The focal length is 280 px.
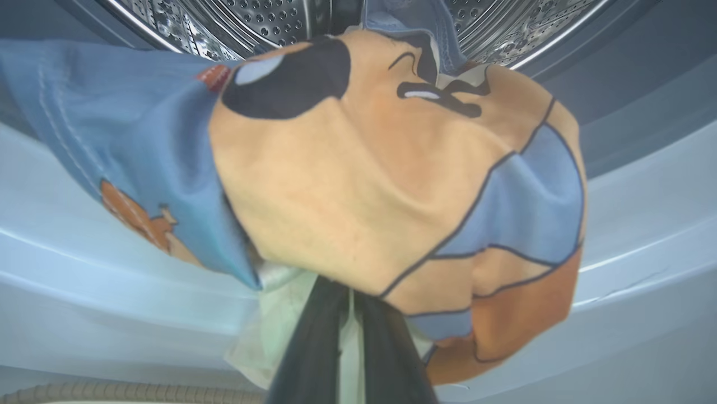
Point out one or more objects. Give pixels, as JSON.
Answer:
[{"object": "clothes", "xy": [359, 179]}, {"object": "washing machine", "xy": [644, 235]}]

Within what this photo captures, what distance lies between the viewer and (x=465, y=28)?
0.341m
